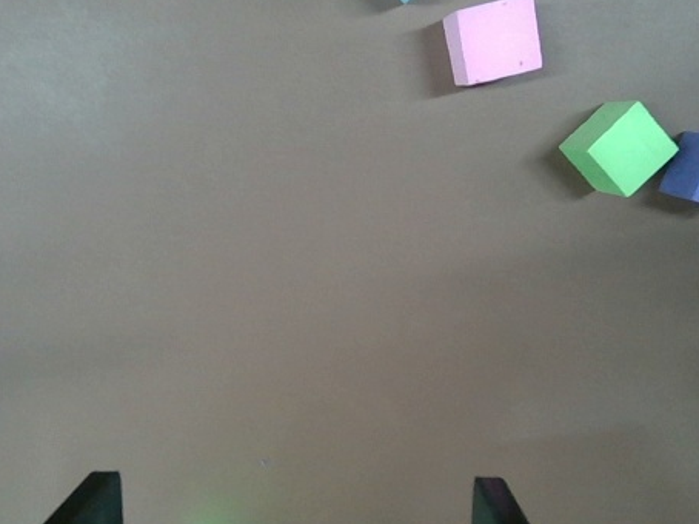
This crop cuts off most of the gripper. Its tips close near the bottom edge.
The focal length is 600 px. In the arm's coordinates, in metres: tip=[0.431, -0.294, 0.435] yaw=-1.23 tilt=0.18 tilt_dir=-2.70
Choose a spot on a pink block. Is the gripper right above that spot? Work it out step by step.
Pink block: at (493, 36)
Going straight down, the gripper lands at: (315, 226)
Error right in the picture: about 0.153 m
Error up in the picture: about 0.165 m
Picture right, in the arm's axes = (cos(yaw), sin(yaw)) = (cos(-1.23), sin(-1.23)) = (0.334, -0.942)
Picture up, in the arm's axes = (-sin(yaw), cos(yaw)) = (0.942, 0.334)
Move = error right * picture right + error up * picture up = 0.153 * (0.334, -0.942) + 0.165 * (0.942, 0.334) = (0.207, -0.089) m
Goal = tip + move = (0.431, -0.294) + (0.207, -0.089) = (0.638, -0.383) m
Length of the move = sqrt(0.207^2 + (-0.089)^2) = 0.225 m
Lined up (within 0.02 m)? 0.225 >= 0.02, so no
